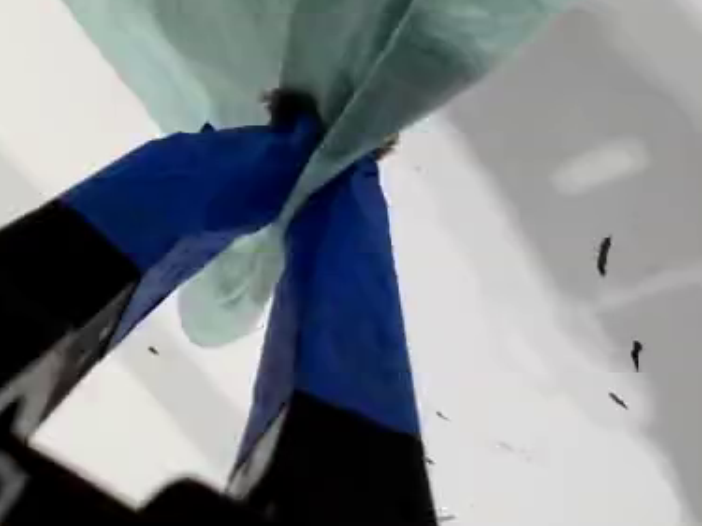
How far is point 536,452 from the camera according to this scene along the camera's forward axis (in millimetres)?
289

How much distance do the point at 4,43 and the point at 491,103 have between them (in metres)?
0.16

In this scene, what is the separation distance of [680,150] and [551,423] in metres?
0.10

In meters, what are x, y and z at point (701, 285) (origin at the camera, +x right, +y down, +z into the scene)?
(0.085, 0.005, 0.232)

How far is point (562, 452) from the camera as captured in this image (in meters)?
0.28

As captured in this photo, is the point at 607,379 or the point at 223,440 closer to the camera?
the point at 607,379

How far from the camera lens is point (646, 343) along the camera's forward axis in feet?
0.81

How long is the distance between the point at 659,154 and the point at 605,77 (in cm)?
2.3

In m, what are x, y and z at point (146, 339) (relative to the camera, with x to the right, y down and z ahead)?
(-0.076, 0.029, 0.342)

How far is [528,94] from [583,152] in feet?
0.06

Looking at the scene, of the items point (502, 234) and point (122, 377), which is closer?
point (502, 234)

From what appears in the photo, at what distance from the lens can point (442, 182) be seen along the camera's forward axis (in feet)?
0.80

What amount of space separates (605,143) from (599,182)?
0.01 m

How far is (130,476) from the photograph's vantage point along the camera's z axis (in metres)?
0.40

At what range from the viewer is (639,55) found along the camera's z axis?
0.20 m

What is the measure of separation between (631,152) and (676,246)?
28 mm

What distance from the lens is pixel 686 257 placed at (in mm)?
228

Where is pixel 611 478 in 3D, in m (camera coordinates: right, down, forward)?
(0.076, 0.063, 0.283)

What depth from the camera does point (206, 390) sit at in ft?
1.13

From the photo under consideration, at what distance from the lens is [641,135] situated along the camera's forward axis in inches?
8.38
